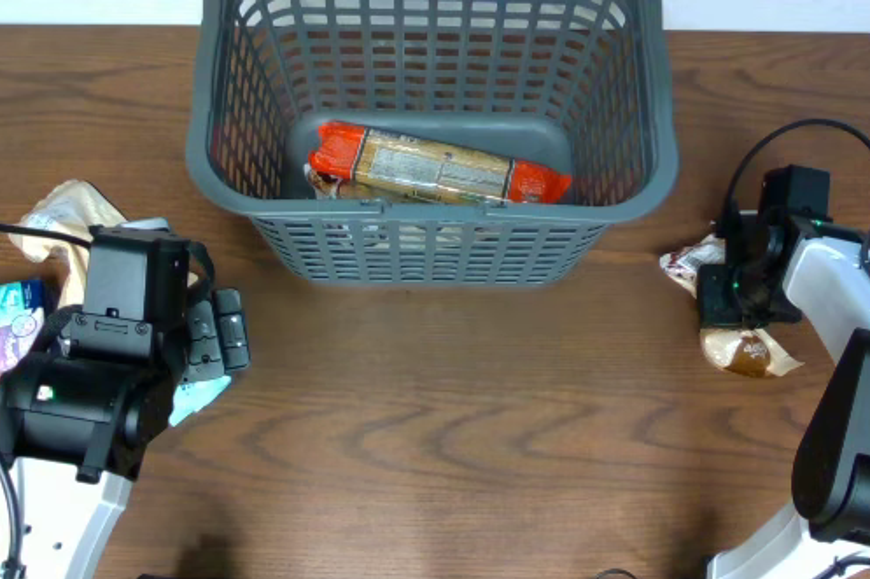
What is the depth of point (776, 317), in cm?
84.5
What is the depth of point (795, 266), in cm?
65.5
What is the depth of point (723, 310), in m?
0.849
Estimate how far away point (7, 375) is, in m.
0.460
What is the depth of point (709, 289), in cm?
85.4
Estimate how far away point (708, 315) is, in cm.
84.9
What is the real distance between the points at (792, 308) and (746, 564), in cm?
32.1
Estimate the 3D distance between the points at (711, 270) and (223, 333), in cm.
52.1
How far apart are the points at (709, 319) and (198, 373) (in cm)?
53.1
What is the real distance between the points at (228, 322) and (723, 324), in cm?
52.2
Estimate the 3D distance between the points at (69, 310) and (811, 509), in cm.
55.0
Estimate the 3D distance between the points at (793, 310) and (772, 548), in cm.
33.4
